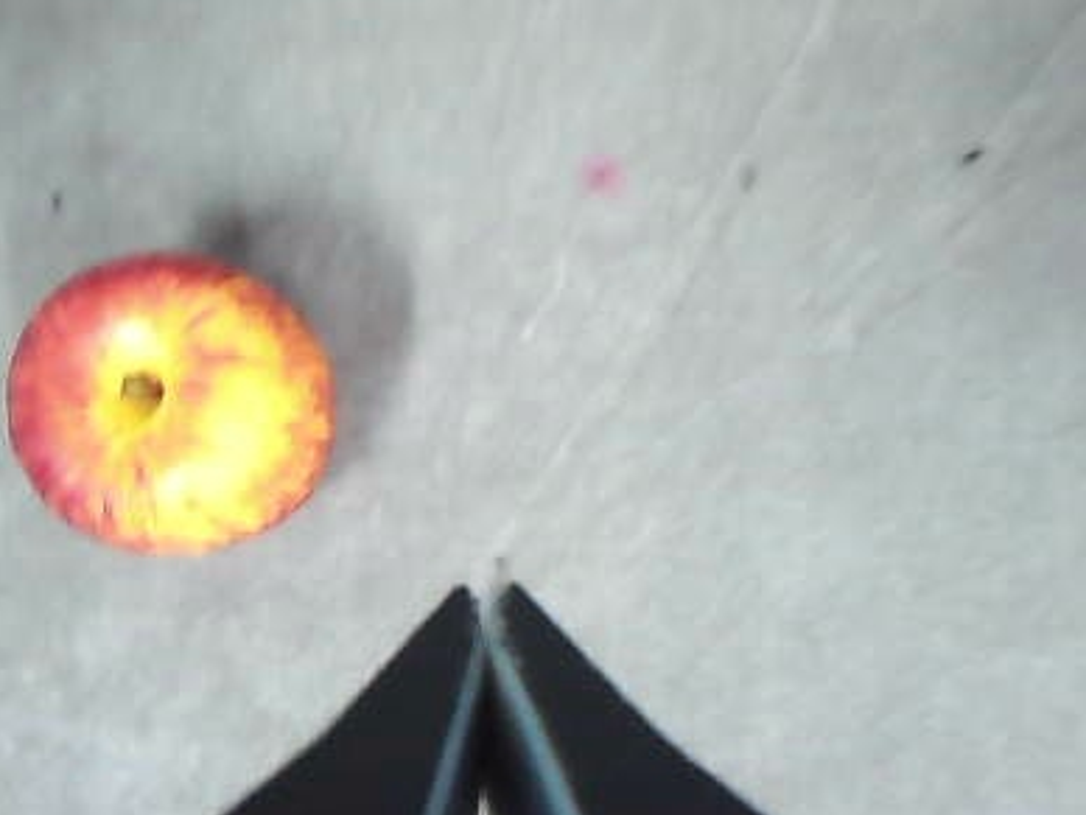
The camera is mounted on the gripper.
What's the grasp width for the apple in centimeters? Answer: 7.7 cm
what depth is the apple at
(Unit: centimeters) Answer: 29.2 cm
